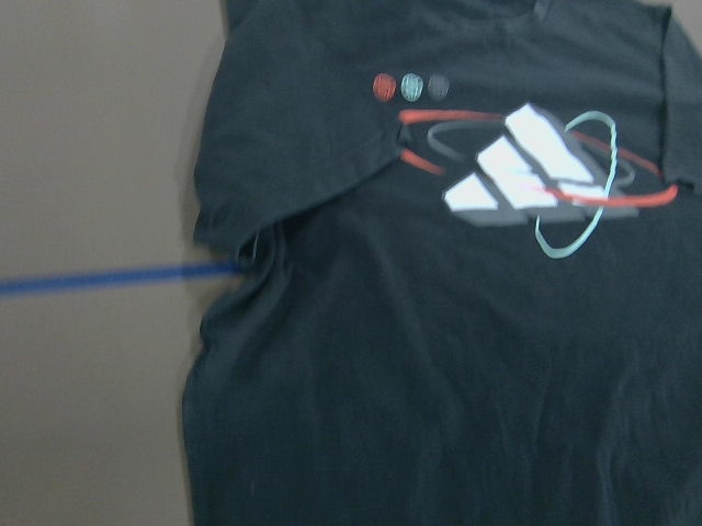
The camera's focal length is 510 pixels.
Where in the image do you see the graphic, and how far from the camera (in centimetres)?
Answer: [527, 175], 36.6 centimetres
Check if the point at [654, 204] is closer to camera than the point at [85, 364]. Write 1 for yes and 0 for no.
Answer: 0
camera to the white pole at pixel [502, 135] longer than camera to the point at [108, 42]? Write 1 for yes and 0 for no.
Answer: I don't see the white pole anywhere in the frame.
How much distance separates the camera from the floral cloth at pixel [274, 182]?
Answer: I don't see the floral cloth anywhere in the frame.
